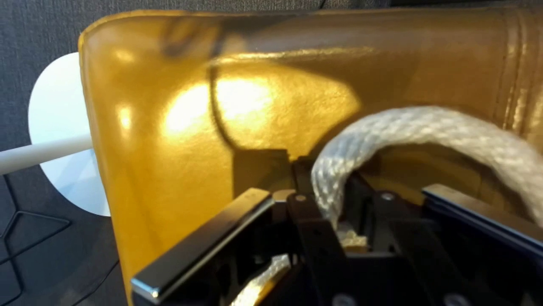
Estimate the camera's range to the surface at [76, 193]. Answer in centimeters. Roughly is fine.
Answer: ~117 cm.
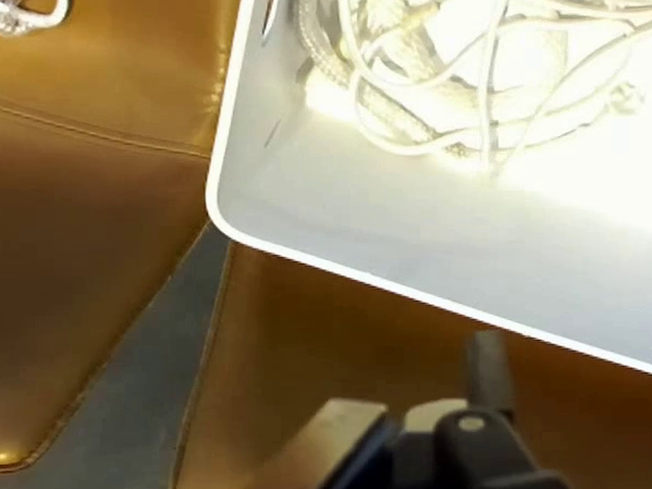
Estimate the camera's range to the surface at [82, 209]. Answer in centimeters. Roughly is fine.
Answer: ~57 cm.
